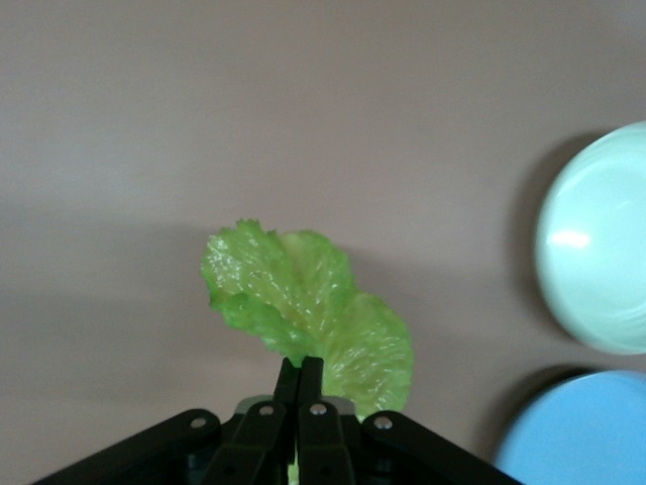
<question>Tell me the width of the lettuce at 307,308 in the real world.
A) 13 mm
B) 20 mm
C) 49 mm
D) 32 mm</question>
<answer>C</answer>
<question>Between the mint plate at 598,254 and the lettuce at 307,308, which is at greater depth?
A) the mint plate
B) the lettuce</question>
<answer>A</answer>
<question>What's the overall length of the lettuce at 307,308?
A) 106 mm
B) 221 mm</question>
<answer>A</answer>
